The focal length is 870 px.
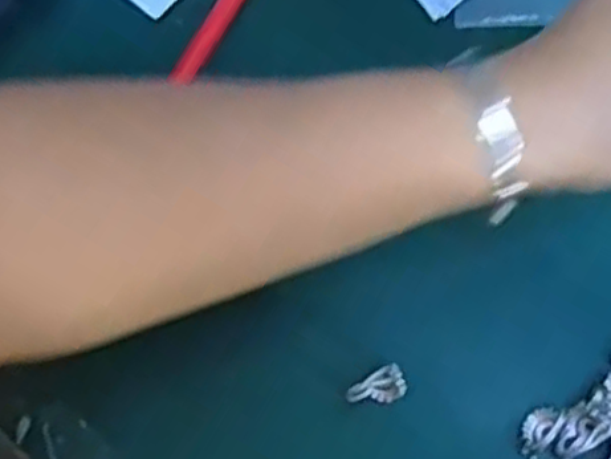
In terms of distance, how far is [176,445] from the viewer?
13.32 inches

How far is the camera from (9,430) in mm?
352

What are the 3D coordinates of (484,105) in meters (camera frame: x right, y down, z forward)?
(0.054, -0.037, 0.252)

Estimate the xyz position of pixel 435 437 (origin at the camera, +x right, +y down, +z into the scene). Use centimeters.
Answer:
(4.9, 7.8, 32.5)

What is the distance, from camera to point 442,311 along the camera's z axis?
33.2 centimetres

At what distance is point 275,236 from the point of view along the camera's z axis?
10.58 inches

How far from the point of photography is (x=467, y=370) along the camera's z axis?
0.33 metres

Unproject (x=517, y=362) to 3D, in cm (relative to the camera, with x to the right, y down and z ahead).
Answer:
(8.2, 5.1, 32.7)

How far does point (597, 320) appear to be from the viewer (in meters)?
0.33

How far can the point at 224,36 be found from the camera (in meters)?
0.37

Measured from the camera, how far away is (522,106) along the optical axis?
25.2 cm

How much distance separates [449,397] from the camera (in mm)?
327
